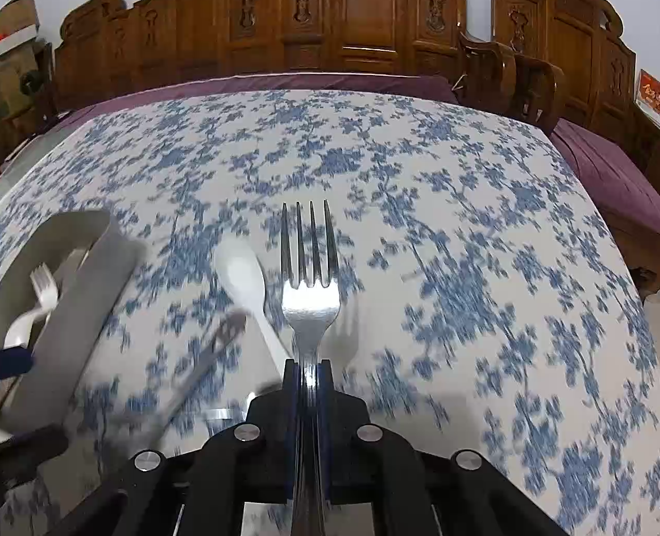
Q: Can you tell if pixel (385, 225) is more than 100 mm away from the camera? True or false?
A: True.
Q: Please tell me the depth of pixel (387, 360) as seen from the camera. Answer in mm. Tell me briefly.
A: That's 198 mm.
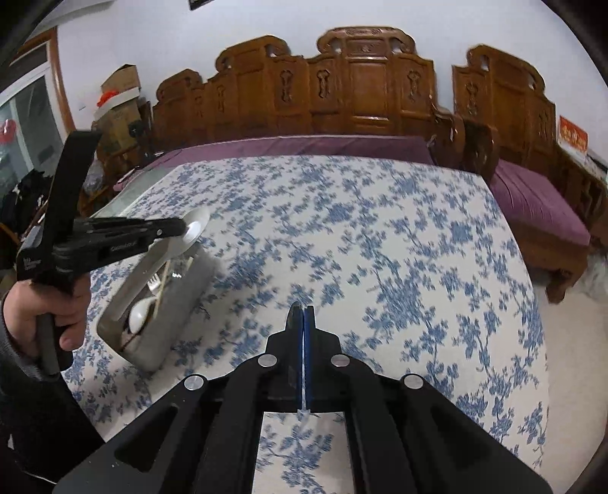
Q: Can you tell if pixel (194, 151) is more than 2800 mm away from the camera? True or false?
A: False.
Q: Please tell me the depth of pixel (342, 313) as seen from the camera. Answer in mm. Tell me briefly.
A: That's 280 mm.
